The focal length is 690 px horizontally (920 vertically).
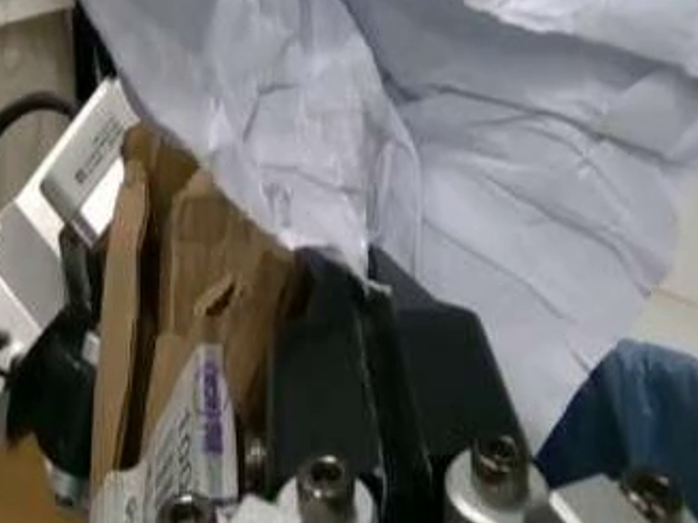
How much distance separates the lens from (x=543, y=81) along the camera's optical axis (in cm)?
14.1

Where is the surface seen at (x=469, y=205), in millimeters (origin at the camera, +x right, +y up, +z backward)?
(24, 9, -146)

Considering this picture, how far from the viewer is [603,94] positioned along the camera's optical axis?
0.140 m

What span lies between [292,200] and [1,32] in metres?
1.128

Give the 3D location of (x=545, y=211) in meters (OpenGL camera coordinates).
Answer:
(0.040, 0.008, -0.145)

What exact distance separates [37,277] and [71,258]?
0.43 inches

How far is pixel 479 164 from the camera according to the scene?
0.146 metres

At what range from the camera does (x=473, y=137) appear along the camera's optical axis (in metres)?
0.146

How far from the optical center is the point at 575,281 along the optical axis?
14.5 cm

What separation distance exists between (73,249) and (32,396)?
39mm

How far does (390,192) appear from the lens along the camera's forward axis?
138 mm

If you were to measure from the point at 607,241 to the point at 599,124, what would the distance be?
0.058 feet

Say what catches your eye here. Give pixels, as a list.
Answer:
- crumpled white paper [337, 30]

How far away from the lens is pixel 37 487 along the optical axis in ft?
5.334

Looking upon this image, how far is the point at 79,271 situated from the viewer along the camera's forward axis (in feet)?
0.681
